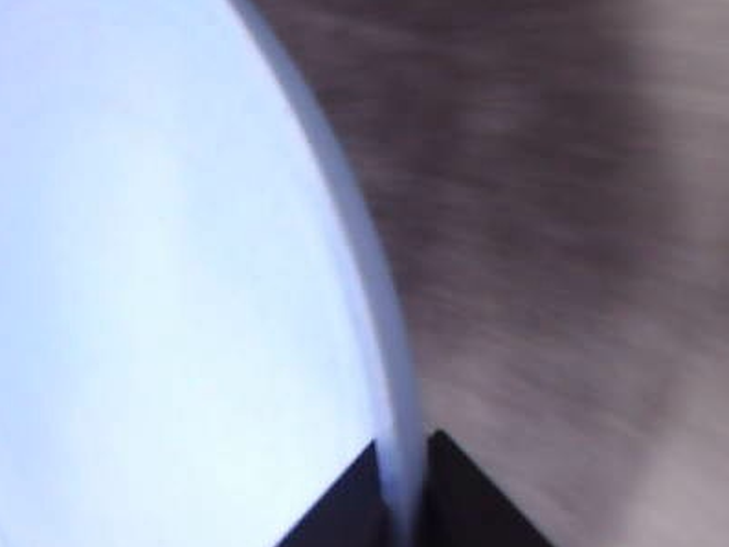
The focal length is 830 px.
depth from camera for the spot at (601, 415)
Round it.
around 6 inches

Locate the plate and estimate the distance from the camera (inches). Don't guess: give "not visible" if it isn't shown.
(83, 296), 7 inches

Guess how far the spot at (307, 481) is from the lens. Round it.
around 5 inches

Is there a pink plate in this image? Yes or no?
no

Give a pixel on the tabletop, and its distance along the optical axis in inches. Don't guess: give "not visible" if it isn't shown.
(687, 245), 6 inches

